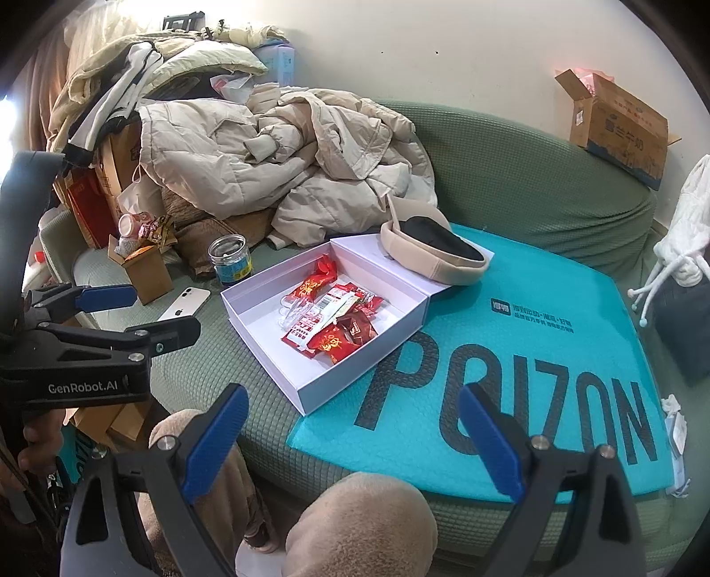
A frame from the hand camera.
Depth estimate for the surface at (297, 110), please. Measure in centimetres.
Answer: roughly 53 cm
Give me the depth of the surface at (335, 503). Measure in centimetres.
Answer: roughly 19 cm
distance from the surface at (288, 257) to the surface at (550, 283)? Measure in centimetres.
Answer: roughly 59 cm
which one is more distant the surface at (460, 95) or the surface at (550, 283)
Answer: the surface at (460, 95)
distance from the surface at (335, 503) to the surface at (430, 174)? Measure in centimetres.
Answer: roughly 75 cm
